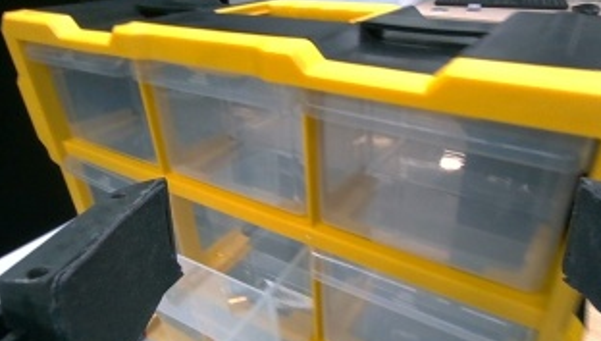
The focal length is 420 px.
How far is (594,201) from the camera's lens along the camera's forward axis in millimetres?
80

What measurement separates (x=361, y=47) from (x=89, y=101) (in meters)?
0.22

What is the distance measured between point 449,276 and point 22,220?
1.36 m

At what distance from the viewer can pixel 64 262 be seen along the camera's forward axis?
6.5cm

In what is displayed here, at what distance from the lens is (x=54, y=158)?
36.7 cm

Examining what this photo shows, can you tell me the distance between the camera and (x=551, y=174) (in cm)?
15.0

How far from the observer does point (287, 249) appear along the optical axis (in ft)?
0.87

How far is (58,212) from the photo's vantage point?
133.2cm

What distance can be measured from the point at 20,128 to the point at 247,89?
1208 millimetres

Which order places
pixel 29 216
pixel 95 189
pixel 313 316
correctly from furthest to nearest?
pixel 29 216 → pixel 95 189 → pixel 313 316

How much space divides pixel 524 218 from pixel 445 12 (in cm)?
131.5

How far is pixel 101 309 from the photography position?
72 millimetres

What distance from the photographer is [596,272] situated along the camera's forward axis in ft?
0.27

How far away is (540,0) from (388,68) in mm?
1528

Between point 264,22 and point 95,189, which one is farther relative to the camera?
point 95,189

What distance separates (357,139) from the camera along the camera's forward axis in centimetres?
19.5

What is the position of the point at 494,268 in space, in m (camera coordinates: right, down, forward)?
(0.087, 0.044, 0.183)

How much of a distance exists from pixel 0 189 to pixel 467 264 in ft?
4.35

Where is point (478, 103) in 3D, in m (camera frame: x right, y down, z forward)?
(0.064, -0.024, 0.145)

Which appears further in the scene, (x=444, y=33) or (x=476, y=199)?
(x=444, y=33)

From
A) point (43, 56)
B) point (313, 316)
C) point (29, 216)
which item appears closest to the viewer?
point (313, 316)

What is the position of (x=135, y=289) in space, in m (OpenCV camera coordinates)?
(-0.031, 0.023, 0.082)

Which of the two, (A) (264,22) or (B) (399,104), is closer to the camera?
(B) (399,104)
